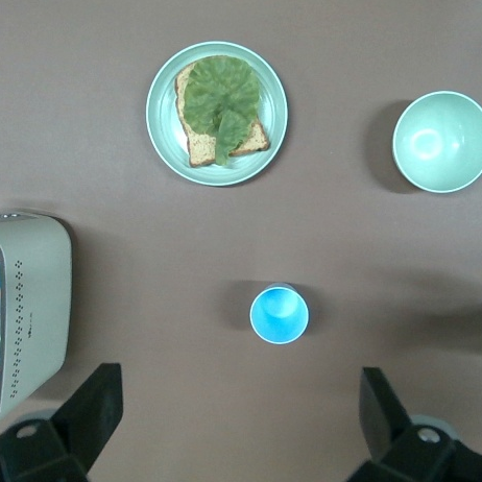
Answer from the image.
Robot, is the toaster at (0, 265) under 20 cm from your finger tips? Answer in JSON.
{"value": false}

